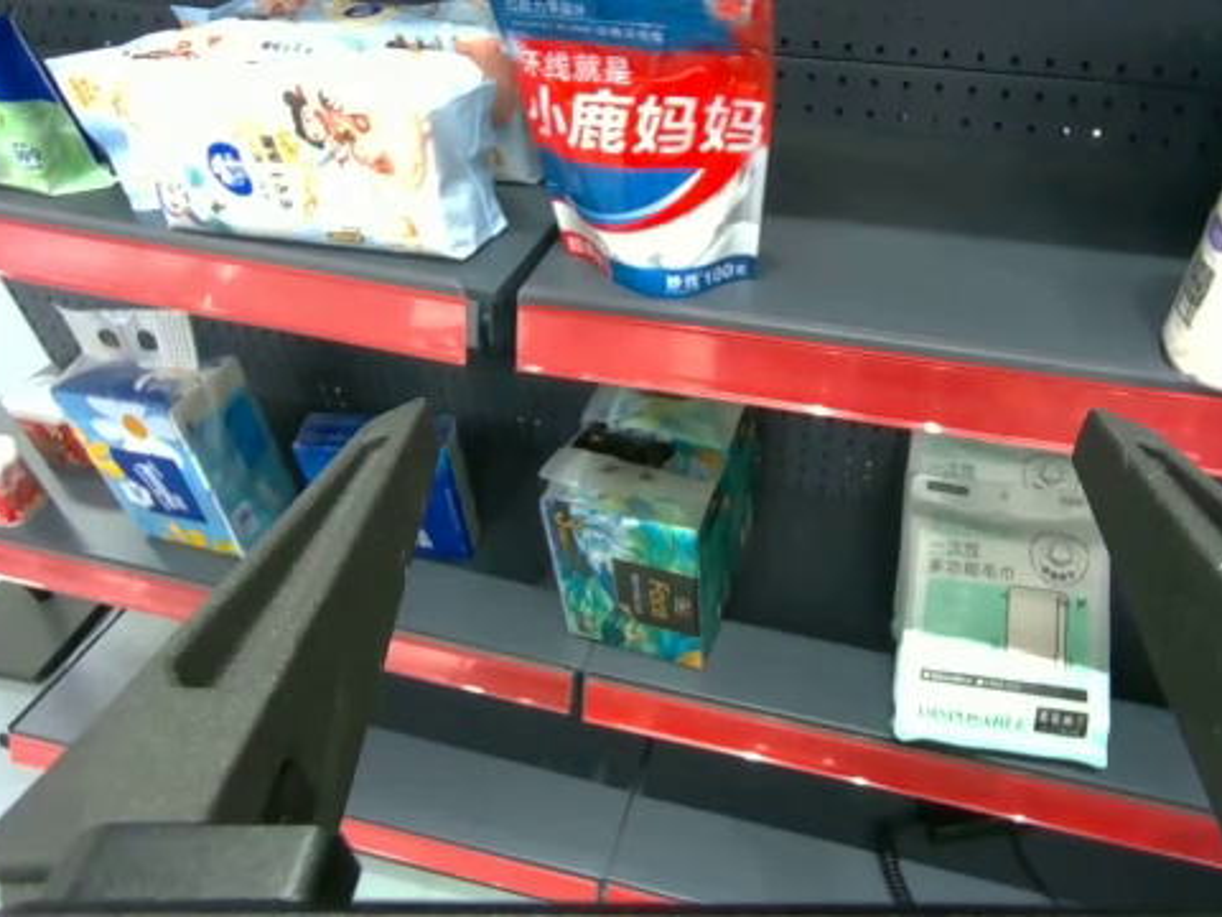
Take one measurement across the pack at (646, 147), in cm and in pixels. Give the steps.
True span ≈ 12.5 cm
Endpoints: (540, 147), (767, 147)
Span in the image = 767 − 540 = 227 px
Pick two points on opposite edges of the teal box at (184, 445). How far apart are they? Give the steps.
True span ≈ 15.9 cm
Endpoints: (112, 491), (252, 403)
Span in the image = √((252 − 112)² + (491 − 403)²) = 165 px
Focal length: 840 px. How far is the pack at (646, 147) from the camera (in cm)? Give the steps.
Distance = focal length × true span / span in the image = 840 × 12.5 / 227 = 46.3 cm
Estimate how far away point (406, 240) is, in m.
0.50
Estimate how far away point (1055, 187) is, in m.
0.60
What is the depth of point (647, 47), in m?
0.42
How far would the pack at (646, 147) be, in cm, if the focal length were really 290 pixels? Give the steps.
Distance = focal length × true span / span in the image = 290 × 12.5 / 227 = 16.0 cm
